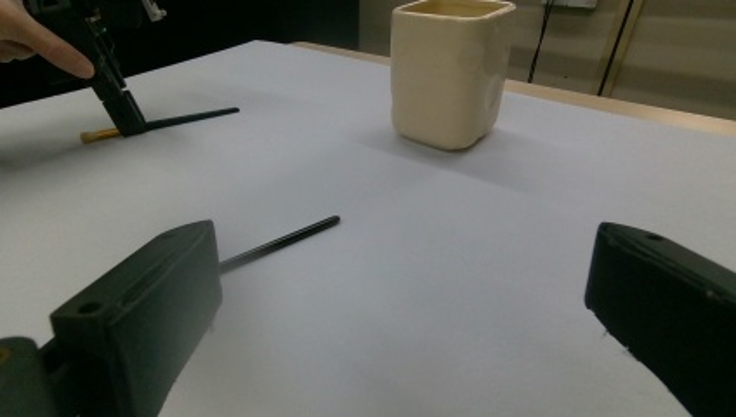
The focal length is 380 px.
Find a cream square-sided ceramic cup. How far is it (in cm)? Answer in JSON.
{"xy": [450, 33], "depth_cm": 27.2}
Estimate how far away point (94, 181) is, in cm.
31.6
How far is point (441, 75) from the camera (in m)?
0.293
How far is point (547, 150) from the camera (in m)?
0.333
